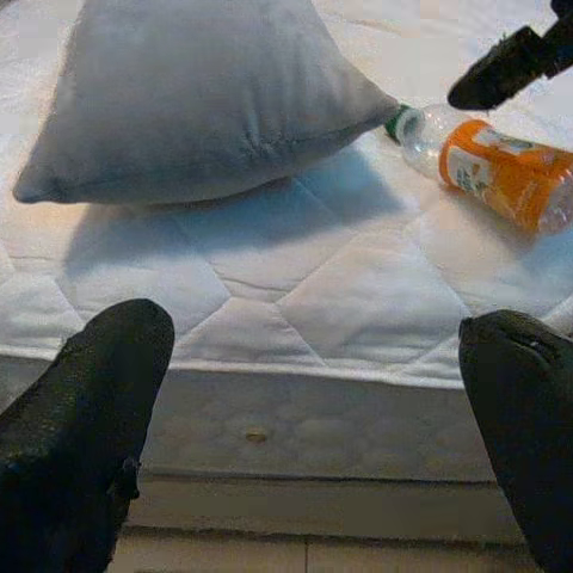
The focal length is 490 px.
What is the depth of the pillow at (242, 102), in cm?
33.0
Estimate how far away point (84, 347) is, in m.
0.077
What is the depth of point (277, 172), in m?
0.342
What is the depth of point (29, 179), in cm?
32.5
